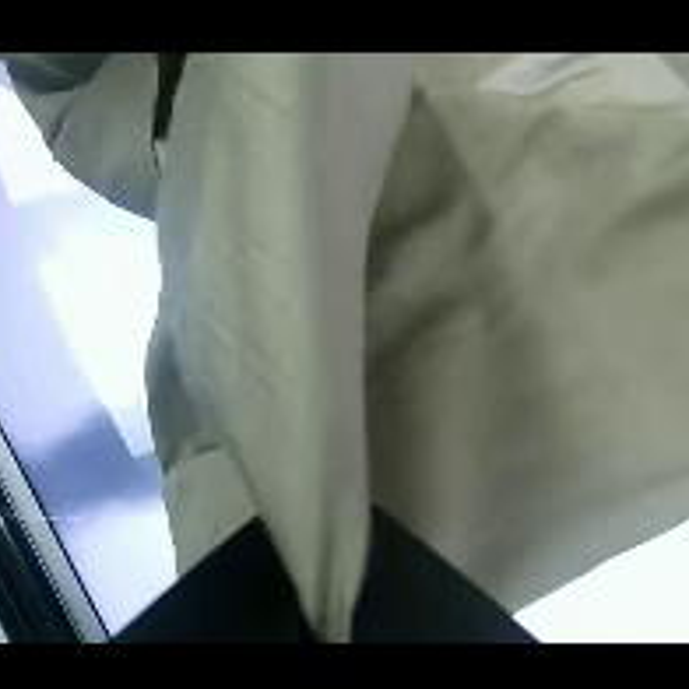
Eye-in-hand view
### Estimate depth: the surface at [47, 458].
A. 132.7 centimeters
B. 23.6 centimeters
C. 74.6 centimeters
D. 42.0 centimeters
D

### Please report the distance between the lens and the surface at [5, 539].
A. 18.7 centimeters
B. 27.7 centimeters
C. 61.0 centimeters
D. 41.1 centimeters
D

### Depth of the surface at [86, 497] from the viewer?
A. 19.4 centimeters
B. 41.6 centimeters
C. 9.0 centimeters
B

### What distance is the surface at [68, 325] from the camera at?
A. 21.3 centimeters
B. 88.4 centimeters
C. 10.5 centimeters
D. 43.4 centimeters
D

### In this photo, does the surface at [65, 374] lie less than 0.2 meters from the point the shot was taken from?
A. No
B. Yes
A

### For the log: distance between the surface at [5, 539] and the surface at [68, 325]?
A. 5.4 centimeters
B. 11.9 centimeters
B

